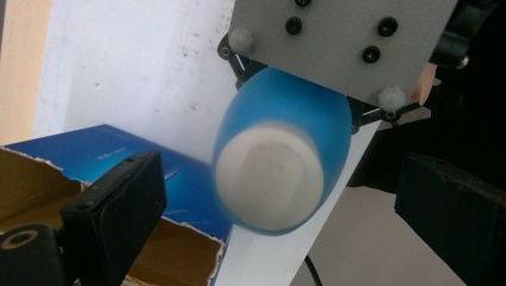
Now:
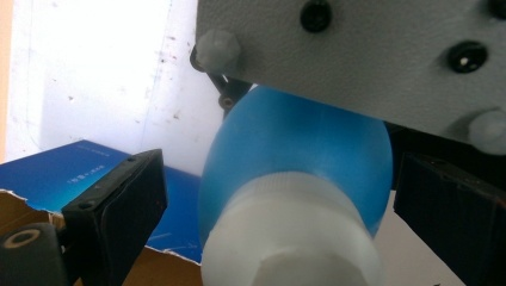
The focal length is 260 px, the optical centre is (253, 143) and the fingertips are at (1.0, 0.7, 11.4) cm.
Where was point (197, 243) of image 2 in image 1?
[210, 220]
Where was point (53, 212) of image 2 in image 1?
[85, 182]
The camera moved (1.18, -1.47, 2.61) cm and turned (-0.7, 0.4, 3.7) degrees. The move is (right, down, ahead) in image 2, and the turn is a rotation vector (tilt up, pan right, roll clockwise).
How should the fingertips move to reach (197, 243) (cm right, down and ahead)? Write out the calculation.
Same point in image 1: (210, 220)
Lens distortion: small
With the camera's turn undone = (210, 220) rotated by (0.7, -0.4, -3.7) degrees = (213, 219)
Shift in y = 219 - 243 = -24 px
Pixels from centre = 219 - 143 = 76 px
Depth = (focal length * move down - pixels from centre * move ahead) / shift = (260 * (-1.47) - 76 * 2.61) / (-24) = (-382.2 - 198.36) / (-24) = -580.56 / (-24) = 24.2 cm
Right of the camera = (x - centre x) * depth / focal length = (197 - 253) * 24.2 / 260 = -5.2 cm
Down from the camera = (y - centre y) * depth / focal length = (243 - 143) * 24.2 / 260 = 9.3 cm
Offset = (right, down, depth) - fingertips = (-5.2, 9.3, 24.2) - (1.0, 0.7, 11.4) = (-6.2, 8.6, 12.8) cm
Would closing now pinch that exact spot? no
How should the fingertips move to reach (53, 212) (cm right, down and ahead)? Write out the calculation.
Same point in image 1: (85, 182)
Lens distortion: small
With the camera's turn undone = (85, 182) rotated by (0.7, -0.4, -3.7) degrees = (86, 190)
Shift in x = 86 - 53 = 33 px
Pixels from centre = 86 - 253 = -167 px
Depth = (focal length * move right - pixels from centre * move ahead) / shift = (260 * 1.18 - (-167) * 2.61) / 33 = (306.8 - (-435.87)) / 33 = 742.67 / 33 = 22.5 cm
Right of the camera ~ -17.6 cm
Down from the camera ~ 6.1 cm
Offset = (right, down, depth) - fingertips = (-17.6, 6.1, 22.5) - (1.0, 0.7, 11.4) = (-18.6, 5.4, 11.1) cm
Would closing now pinch that exact spot? no
